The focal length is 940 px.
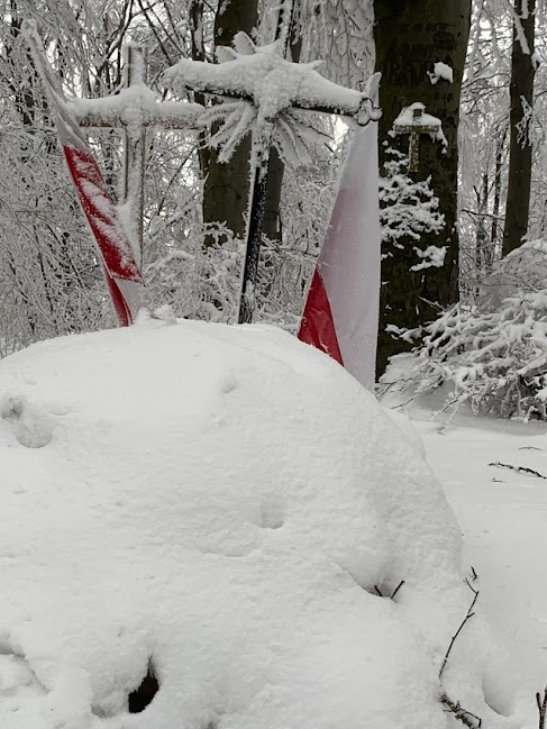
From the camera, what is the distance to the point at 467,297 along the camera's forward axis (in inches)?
207

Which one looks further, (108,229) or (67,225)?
(67,225)

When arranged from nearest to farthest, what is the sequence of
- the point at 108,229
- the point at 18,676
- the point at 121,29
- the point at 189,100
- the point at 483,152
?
the point at 18,676, the point at 108,229, the point at 189,100, the point at 121,29, the point at 483,152

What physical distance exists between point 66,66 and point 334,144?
3791 millimetres

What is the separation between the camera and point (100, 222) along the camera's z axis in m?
2.69

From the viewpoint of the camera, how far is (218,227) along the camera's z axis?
260 inches

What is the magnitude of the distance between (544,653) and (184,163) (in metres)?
8.41

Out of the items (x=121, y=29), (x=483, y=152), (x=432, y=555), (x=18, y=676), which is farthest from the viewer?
(x=483, y=152)

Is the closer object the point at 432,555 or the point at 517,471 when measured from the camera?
the point at 432,555

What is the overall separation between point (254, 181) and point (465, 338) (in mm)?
2150

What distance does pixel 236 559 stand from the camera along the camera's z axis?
1.72 meters

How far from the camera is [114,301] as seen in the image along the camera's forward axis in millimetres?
2769

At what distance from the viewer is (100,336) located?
229cm

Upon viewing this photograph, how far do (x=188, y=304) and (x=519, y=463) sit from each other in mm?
3258

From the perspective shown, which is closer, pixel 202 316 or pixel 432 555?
pixel 432 555

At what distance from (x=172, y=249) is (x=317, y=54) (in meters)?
1.79

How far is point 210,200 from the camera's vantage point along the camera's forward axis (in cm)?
695

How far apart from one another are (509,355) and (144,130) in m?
2.53

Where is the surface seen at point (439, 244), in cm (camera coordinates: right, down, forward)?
(86, -62, 494)

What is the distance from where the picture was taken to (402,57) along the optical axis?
16.1 feet

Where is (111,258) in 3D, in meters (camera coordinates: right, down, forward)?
(-0.46, -0.30, 2.69)

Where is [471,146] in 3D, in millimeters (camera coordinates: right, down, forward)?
(2564, -2827, 12490)

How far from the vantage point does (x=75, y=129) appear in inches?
110
